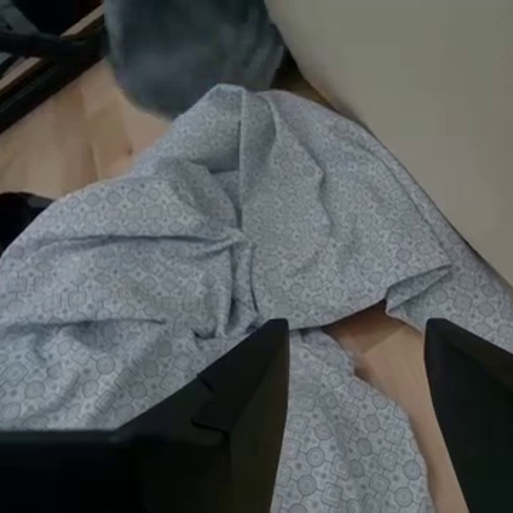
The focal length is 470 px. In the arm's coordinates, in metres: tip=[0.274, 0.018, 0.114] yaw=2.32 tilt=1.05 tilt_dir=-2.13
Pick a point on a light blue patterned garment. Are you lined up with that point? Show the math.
Light blue patterned garment: pixel (267, 221)
Going straight down, the gripper lands at: (452, 454)
Offset right in the image ≈ -0.077 m
Offset up in the image ≈ 0.127 m
Image right, in the arm's axes = (cos(yaw), sin(yaw)) = (cos(2.32), sin(2.32)) = (-0.681, 0.732)
Image up, in the arm's axes = (-sin(yaw), cos(yaw)) = (-0.732, -0.681)
Move = offset right · image right + offset up · image up = -0.077 · (-0.681, 0.732) + 0.127 · (-0.732, -0.681) = (-0.041, -0.143) m
Target = tip + move = (0.274, 0.018) + (-0.041, -0.143) = (0.233, -0.125) m
Distance to move = √((-0.041)² + (-0.143)²) = 0.149 m
Lined up (within 0.02 m)? 0.149 ≥ 0.02, so no
